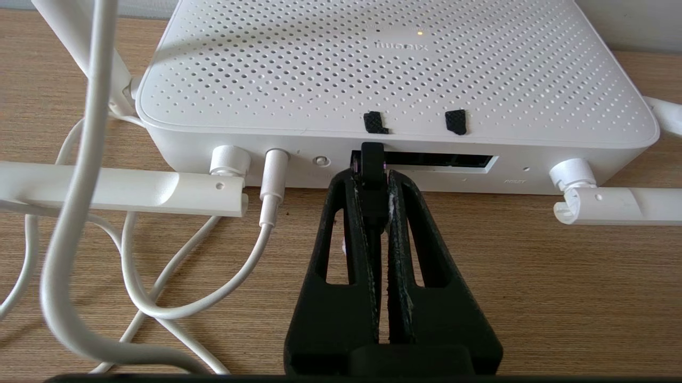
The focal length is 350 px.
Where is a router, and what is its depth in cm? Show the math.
Position in the image: (484, 84)
Endpoints: (136, 97), (641, 97)
Span in pixels = 641 - 136 = 505 px
True span ≈ 19.8 cm
Depth = focal length × true span / span in pixels = 350 × 19.8 / 505 = 13.7 cm
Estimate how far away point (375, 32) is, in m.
0.151
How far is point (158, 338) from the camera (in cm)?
11.3
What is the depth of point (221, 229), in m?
0.136
